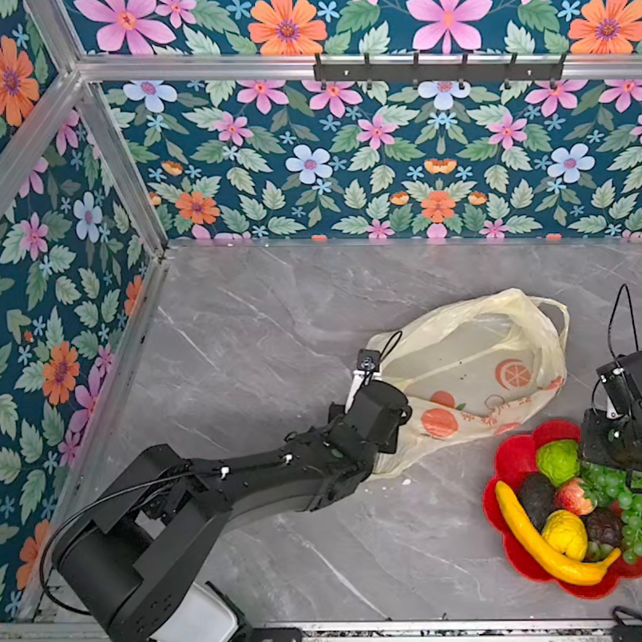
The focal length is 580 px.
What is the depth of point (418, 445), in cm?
92.1
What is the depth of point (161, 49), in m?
0.935
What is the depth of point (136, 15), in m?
0.896
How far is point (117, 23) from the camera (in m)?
0.903
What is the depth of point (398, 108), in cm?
103.5
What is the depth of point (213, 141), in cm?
107.6
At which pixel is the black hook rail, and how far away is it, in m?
(552, 74), 0.943 m
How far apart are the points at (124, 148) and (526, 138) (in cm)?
74.6
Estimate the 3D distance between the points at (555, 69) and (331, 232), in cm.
56.1
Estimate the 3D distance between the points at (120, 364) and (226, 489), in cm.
71.4
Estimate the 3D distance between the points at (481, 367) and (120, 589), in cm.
70.7
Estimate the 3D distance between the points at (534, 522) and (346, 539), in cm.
27.3
